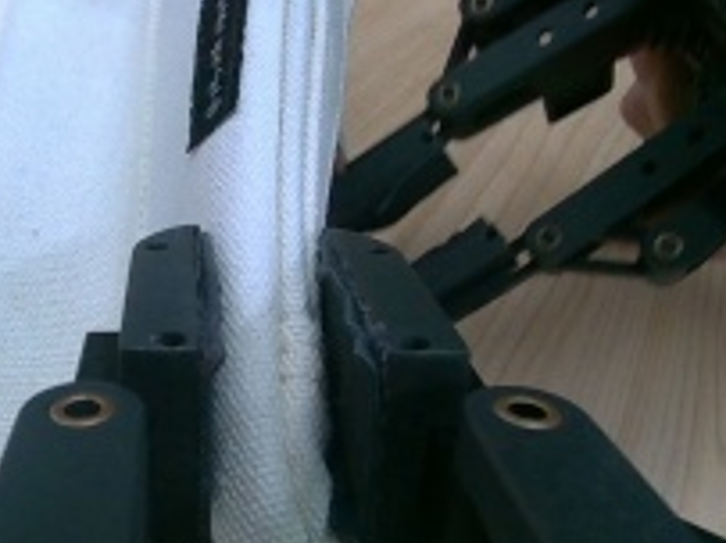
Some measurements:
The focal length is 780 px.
I need to know: is pixel <430, 534> nearer the camera than pixel <137, 108> is? (Y/N)
Y.
pixel <241, 376> further than 40 millimetres from cam
(Y/N)
Y.
Depth to pixel <545, 369>, please.
238 millimetres.
For this photo, is pixel <37, 355> or pixel <137, 169> closer to the camera?
Pixel <37, 355>.
